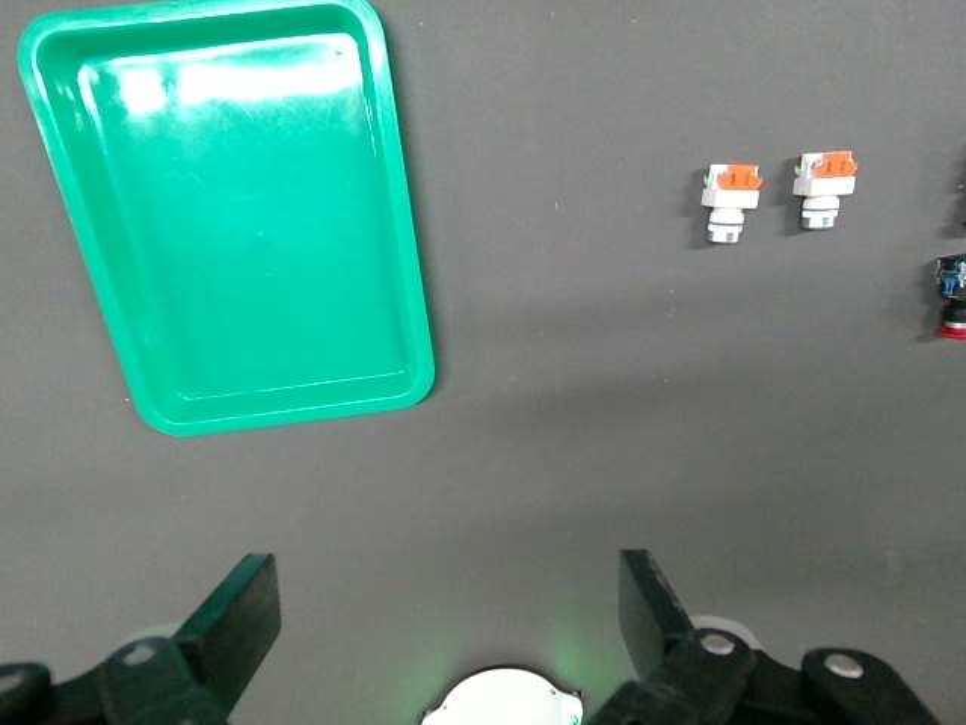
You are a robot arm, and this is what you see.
The displacement from the fingertips to the tray @ (x=219, y=135) in the end-effector frame is 20.5 centimetres left, 22.2 centimetres up and 32.1 centimetres forward.
